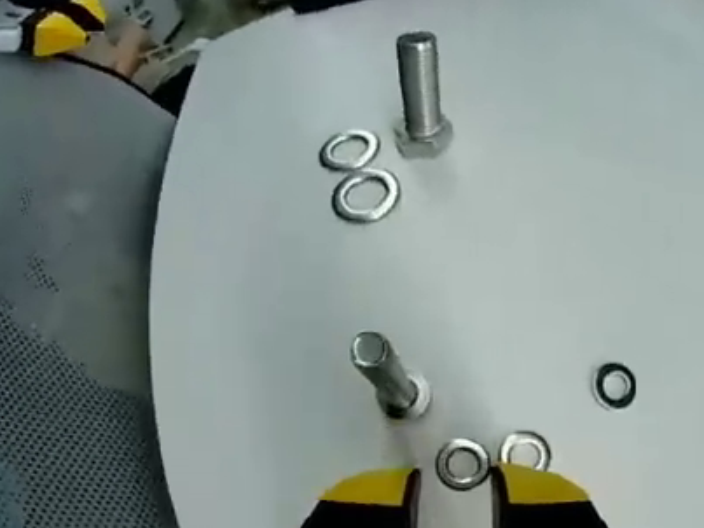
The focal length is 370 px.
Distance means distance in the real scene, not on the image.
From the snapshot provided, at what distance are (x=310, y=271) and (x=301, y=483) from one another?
3.64 inches

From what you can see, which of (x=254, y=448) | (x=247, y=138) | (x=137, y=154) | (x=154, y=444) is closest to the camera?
(x=254, y=448)

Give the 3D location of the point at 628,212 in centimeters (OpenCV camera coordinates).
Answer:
(13.6, -3.1, 14.9)

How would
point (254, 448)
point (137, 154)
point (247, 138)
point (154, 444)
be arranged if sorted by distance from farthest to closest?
point (137, 154), point (247, 138), point (154, 444), point (254, 448)

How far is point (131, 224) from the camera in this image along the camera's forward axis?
247 millimetres

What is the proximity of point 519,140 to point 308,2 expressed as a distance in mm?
381

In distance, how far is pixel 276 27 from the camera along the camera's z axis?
15.82 inches

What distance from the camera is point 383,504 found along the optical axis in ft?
0.26

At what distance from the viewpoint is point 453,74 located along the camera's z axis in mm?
242

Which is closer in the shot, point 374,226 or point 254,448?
point 254,448

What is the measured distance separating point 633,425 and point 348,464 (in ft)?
0.36

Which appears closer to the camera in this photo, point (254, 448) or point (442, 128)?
point (254, 448)

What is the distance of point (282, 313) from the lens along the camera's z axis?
16.5cm

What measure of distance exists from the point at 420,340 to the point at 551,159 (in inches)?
4.91

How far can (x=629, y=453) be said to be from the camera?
0.311 ft

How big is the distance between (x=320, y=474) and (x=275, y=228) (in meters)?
0.12

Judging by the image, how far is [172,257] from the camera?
207 millimetres

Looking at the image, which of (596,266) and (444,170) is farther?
(444,170)

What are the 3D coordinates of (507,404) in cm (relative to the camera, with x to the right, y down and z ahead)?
(5.5, 5.1, 11.9)

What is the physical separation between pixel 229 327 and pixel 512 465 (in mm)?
134

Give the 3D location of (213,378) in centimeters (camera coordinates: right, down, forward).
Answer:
(-6.5, 4.9, 15.7)

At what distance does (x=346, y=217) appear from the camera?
184mm

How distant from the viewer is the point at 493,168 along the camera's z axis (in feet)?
0.60
